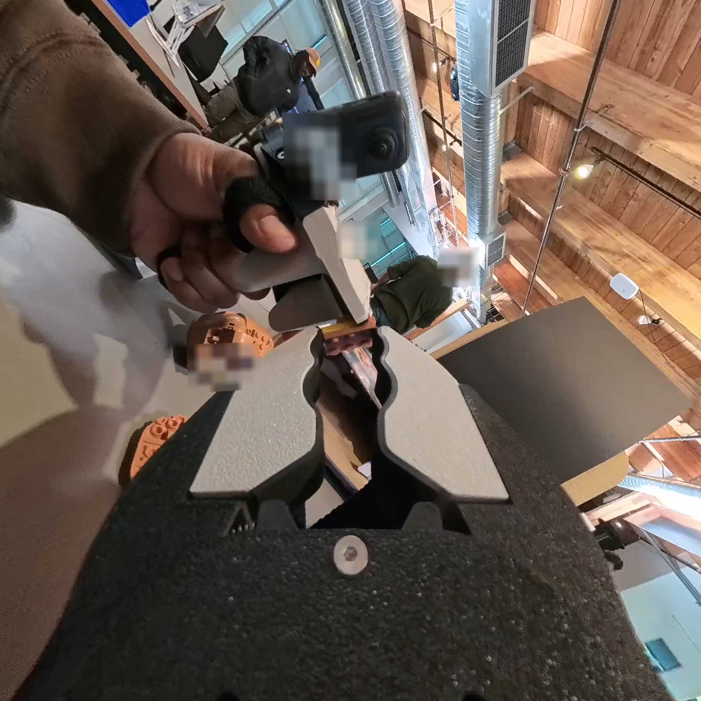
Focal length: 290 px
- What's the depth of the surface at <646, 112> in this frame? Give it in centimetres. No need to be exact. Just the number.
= 208
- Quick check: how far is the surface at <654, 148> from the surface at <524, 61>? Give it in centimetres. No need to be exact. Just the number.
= 115
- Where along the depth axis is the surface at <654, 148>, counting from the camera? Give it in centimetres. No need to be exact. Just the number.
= 202
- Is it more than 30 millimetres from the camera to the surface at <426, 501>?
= yes
